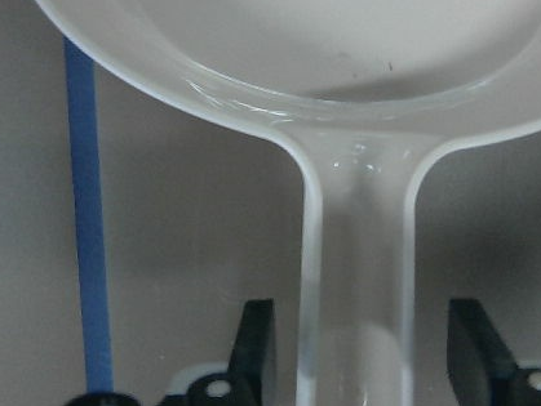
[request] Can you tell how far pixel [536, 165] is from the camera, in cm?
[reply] around 23.6cm
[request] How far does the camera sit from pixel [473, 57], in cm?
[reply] around 22.5cm
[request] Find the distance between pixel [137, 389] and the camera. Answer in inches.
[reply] around 9.8in
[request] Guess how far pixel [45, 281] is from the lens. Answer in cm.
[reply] around 24.0cm
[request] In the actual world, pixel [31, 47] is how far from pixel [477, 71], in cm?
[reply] around 16.7cm
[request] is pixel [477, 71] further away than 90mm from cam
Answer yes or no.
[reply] yes
